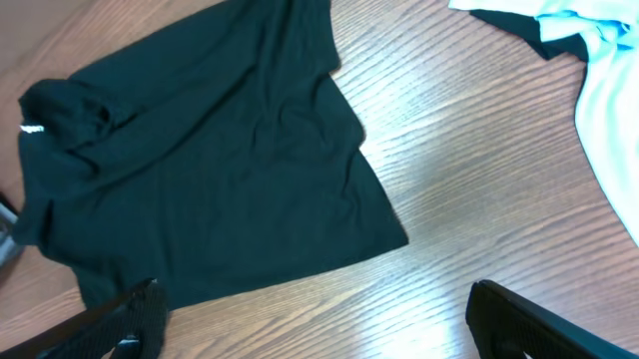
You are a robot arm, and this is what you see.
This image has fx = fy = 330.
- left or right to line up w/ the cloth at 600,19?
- right
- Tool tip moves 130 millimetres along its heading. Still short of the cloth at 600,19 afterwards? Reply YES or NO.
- YES
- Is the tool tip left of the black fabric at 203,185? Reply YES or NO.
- NO
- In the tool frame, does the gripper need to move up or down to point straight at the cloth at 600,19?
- up
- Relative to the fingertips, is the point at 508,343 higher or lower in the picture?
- lower
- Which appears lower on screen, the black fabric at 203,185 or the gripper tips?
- the gripper tips
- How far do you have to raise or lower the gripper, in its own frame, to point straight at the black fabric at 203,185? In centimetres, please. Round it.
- down 13 centimetres
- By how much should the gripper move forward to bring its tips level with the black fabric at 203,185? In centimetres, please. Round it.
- approximately 34 centimetres
